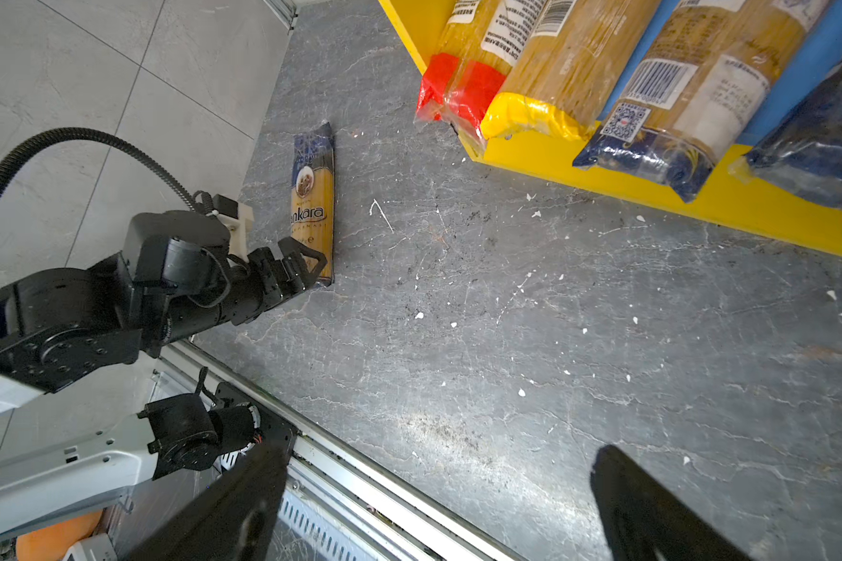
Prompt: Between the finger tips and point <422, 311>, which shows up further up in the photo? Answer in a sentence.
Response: In the photo, point <422, 311> appears further up.

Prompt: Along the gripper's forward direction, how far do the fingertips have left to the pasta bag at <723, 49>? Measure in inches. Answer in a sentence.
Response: Looking down the gripper's axis, the fingertips are behind the pasta bag at <723, 49> by 6.6 in.

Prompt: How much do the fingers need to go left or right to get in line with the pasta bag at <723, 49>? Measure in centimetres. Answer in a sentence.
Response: Laterally, the pasta bag at <723, 49> lies away from the gripper tips by 17.5 cm right.

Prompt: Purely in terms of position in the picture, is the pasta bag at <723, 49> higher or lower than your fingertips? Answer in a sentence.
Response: The pasta bag at <723, 49> is higher in the picture.

